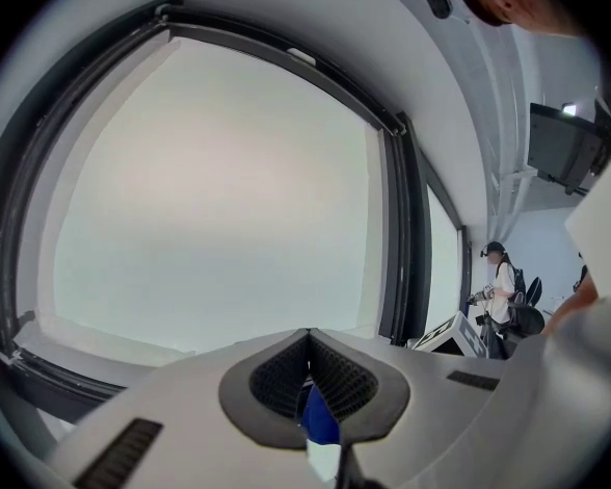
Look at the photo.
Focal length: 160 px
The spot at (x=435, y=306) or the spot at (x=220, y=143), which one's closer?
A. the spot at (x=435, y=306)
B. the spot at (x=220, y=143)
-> B
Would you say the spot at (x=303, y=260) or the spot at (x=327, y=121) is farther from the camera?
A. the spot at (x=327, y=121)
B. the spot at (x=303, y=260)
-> A
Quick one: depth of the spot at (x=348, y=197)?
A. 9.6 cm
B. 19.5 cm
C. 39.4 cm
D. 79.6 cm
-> C
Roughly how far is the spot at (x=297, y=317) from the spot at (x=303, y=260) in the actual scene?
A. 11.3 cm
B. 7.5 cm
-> A
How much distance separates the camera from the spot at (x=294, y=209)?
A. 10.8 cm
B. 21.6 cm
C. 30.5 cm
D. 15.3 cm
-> C
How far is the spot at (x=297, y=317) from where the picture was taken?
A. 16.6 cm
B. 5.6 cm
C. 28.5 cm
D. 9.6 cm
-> C
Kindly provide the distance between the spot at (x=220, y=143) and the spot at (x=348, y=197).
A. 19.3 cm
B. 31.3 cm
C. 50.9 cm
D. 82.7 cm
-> B
